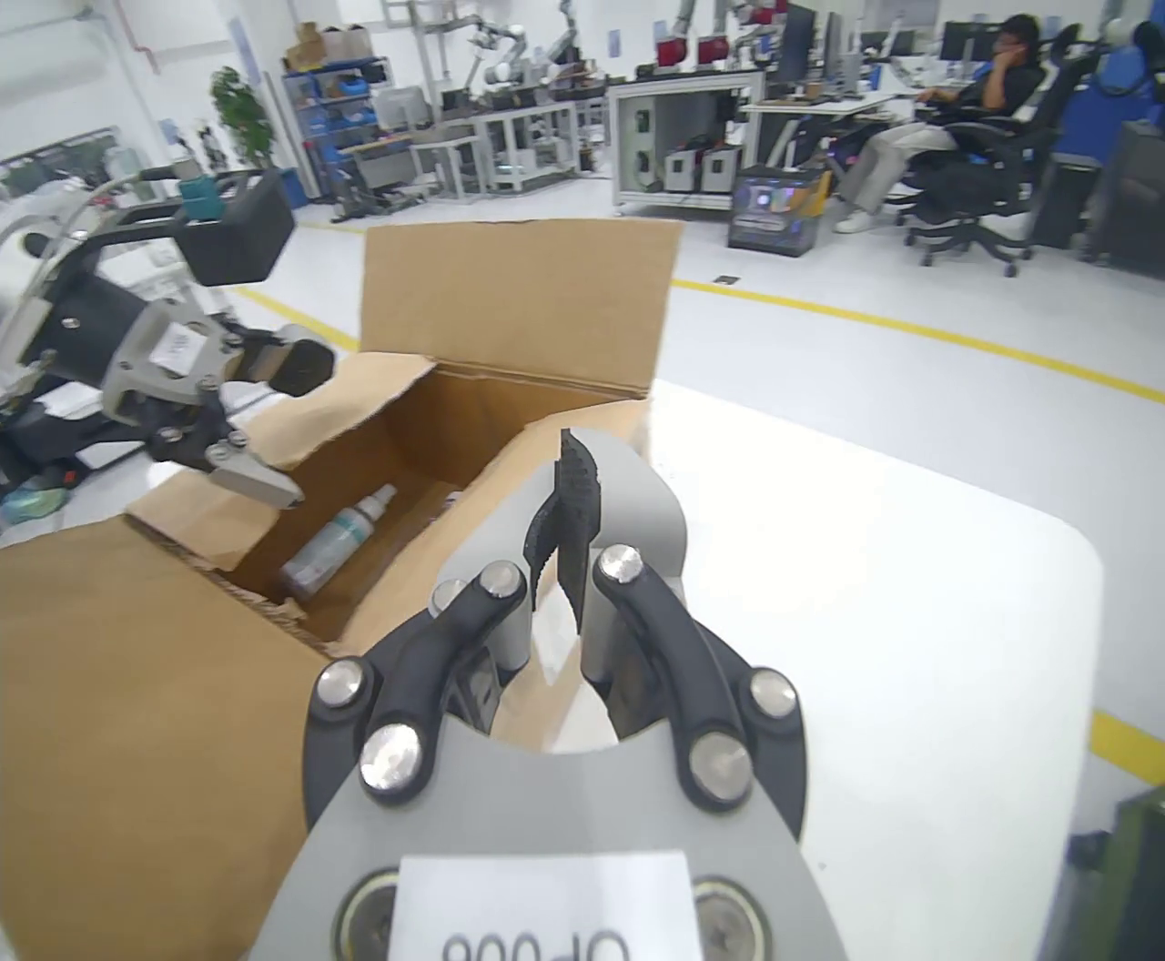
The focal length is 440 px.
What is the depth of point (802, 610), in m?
0.343
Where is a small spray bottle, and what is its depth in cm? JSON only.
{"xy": [337, 541], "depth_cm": 37.1}
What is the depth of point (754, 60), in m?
2.602
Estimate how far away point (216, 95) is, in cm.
494.8
